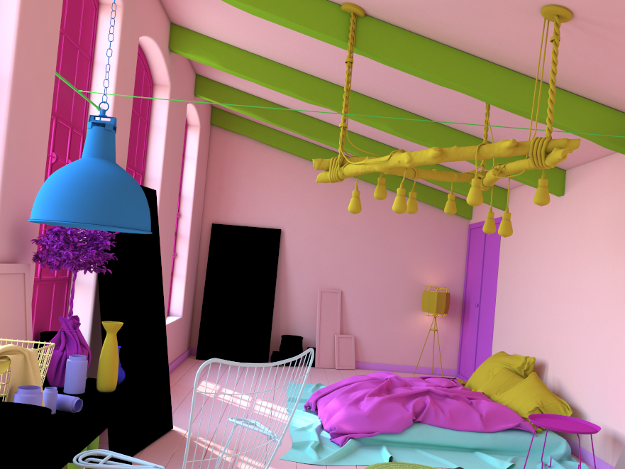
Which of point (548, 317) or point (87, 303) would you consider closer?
point (87, 303)

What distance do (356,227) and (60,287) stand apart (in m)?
6.33

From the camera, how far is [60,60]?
4505 mm

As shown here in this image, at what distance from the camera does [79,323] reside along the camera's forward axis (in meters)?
3.64

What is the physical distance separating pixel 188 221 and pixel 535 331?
5129mm

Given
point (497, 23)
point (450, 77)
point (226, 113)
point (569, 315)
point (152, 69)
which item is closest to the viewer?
point (497, 23)

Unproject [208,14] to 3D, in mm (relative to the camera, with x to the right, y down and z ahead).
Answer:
(-1024, -2161, 6242)

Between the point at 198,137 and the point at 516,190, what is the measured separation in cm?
468

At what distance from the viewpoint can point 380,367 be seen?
34.3 feet

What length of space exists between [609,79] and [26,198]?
399 centimetres

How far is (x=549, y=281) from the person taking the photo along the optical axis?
7.14 meters

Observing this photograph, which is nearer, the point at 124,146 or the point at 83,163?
the point at 83,163

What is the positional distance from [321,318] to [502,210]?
3.37m

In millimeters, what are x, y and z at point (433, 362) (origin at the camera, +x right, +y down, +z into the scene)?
(2039, 2158, 10511)

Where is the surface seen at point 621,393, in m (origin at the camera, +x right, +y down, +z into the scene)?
(2.68, 1.38, 5.39)

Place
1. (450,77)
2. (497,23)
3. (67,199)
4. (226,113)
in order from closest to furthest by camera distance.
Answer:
(67,199) < (497,23) < (450,77) < (226,113)

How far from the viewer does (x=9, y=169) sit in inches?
133

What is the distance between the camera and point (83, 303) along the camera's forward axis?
5032mm

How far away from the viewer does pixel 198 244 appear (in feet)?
34.1

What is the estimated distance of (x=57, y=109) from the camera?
4.50m

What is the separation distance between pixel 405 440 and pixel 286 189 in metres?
5.60

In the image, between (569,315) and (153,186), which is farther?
(153,186)

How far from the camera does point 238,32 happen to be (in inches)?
254
